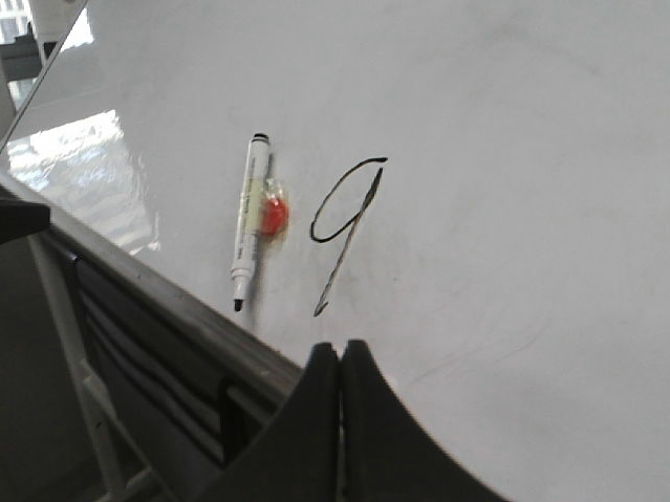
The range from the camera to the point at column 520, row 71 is 293 mm.
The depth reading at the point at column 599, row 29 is 274 mm.
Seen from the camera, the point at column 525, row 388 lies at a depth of 235 mm.
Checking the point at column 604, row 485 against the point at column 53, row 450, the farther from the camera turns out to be the point at column 53, row 450.
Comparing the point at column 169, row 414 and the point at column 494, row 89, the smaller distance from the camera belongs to the point at column 494, row 89.
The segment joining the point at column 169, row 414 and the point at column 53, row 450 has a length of 858 mm.
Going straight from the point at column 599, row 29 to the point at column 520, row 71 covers 43 mm.
